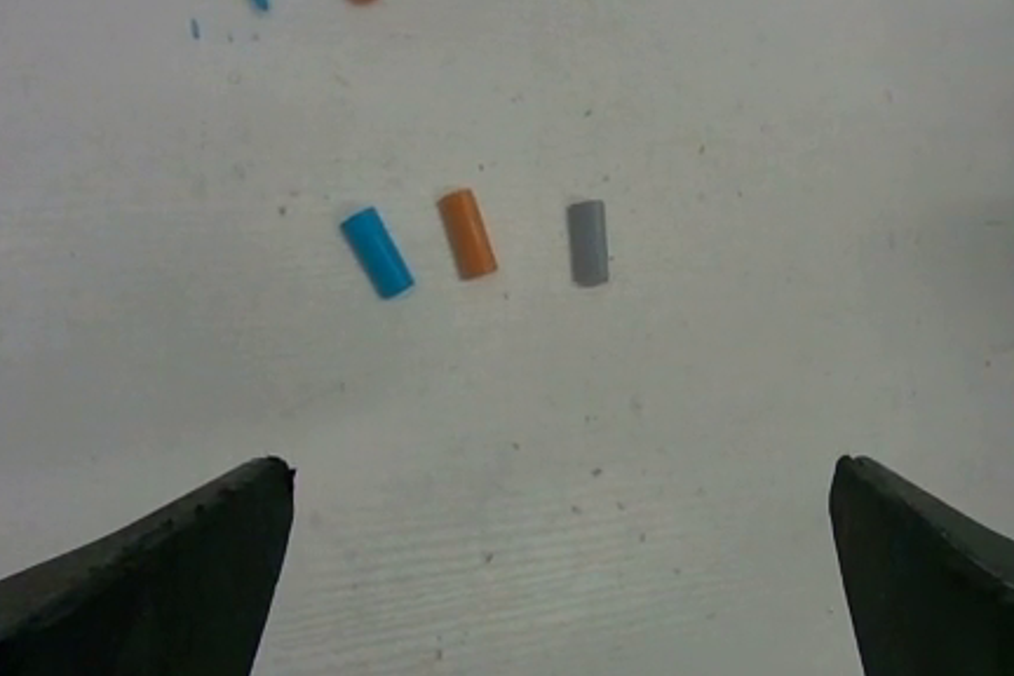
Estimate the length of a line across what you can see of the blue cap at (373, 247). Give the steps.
Actual span ~ 3.0 cm
Endpoints: (354, 214), (400, 293)
Span in pixels = sqrt((400 - 354)**2 + (293 - 214)**2) = 91 px
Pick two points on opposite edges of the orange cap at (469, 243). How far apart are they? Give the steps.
Actual span ~ 3.1 cm
Endpoints: (453, 191), (480, 276)
Span in pixels = sqrt((480 - 453)**2 + (276 - 191)**2) = 89 px
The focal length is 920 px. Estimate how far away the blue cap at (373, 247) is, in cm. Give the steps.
Depth = focal length * actual span / span in pixels = 920 * 3.0 / 91 = 30.3 cm
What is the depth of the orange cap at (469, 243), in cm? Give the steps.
Depth = focal length * actual span / span in pixels = 920 * 3.1 / 89 = 32.0 cm
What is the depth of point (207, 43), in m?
0.296
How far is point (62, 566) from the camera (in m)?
0.096
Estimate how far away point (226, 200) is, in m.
0.296
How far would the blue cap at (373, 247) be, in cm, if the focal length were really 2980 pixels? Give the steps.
Depth = focal length * actual span / span in pixels = 2980 * 3.0 / 91 = 98.2 cm
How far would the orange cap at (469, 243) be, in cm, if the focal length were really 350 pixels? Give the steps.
Depth = focal length * actual span / span in pixels = 350 * 3.1 / 89 = 12.2 cm
